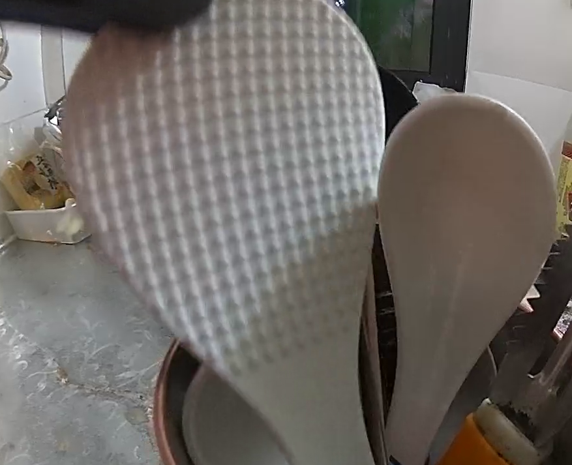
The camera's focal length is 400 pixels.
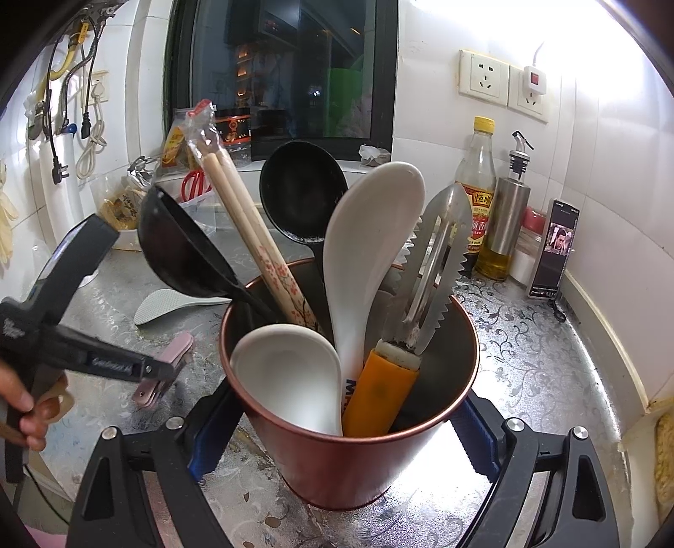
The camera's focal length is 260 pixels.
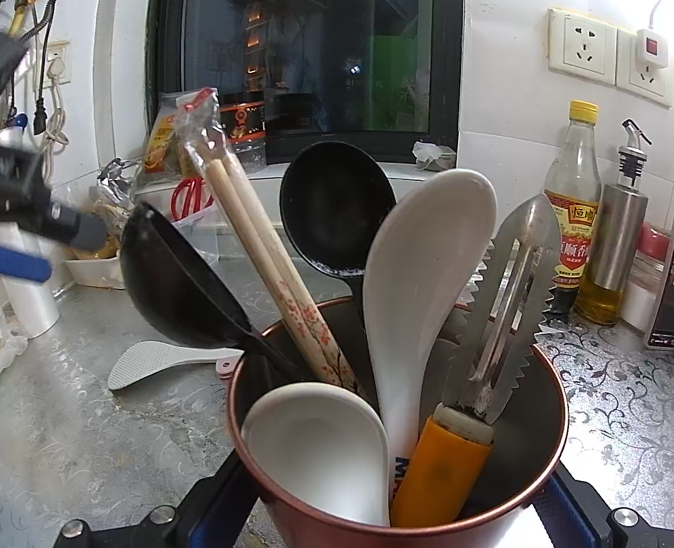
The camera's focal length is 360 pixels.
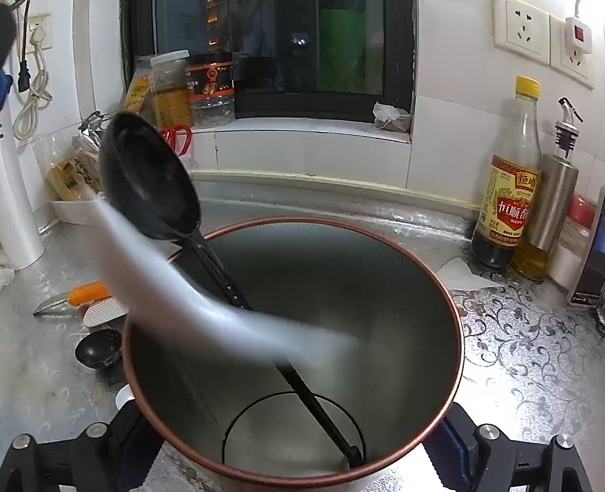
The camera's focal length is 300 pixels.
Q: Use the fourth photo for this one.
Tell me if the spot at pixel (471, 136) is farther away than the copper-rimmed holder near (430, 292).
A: yes
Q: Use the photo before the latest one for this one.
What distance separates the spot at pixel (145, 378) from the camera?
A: 0.307 meters
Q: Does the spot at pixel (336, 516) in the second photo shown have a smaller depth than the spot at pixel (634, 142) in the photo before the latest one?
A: yes
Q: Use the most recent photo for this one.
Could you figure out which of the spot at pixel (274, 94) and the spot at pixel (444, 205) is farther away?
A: the spot at pixel (274, 94)
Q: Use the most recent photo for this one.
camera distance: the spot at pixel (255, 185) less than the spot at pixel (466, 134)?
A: no
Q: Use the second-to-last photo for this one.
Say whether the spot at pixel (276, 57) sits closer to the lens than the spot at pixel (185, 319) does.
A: no
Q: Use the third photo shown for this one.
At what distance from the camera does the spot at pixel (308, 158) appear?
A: 0.124 meters
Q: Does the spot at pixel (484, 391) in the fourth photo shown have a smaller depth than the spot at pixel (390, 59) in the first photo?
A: yes
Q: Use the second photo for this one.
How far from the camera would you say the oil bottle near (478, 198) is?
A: 0.323 meters
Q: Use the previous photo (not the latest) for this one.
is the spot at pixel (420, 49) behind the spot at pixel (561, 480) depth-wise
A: yes
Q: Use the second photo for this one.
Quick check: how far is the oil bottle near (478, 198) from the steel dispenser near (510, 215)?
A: 0.069 meters
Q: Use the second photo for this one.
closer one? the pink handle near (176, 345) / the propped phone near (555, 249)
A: the pink handle
